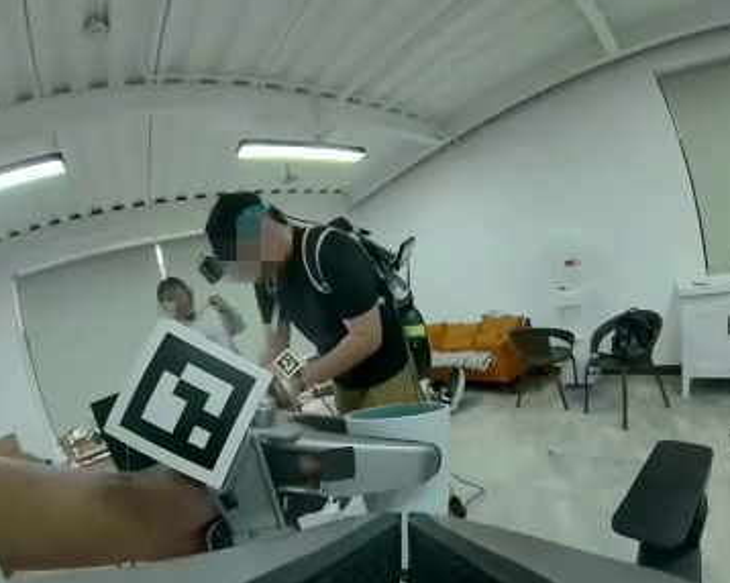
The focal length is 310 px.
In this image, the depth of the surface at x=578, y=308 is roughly 6.9 feet.
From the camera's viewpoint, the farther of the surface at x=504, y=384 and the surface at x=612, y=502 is the surface at x=504, y=384.
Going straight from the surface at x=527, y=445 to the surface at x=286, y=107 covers 9.4 feet.
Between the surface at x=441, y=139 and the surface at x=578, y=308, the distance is 7.1 feet.
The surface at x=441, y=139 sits 10.1 feet from the camera.
